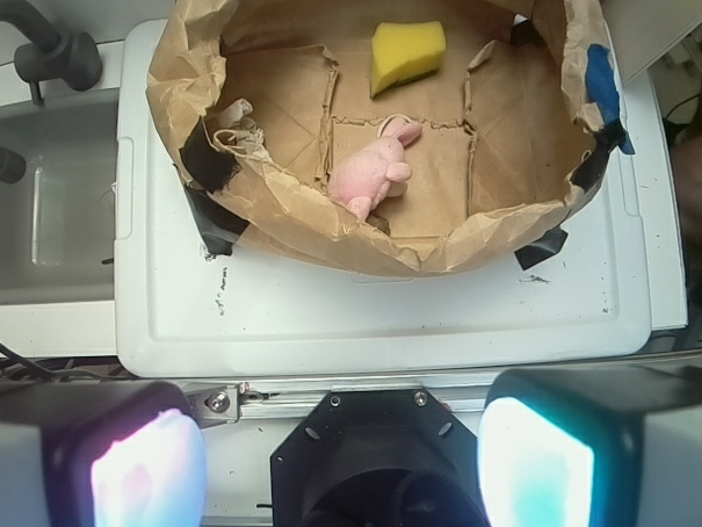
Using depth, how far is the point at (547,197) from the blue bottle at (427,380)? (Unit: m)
I don't see the blue bottle anywhere in the frame.
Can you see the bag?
Yes
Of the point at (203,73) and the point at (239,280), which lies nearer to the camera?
The point at (203,73)
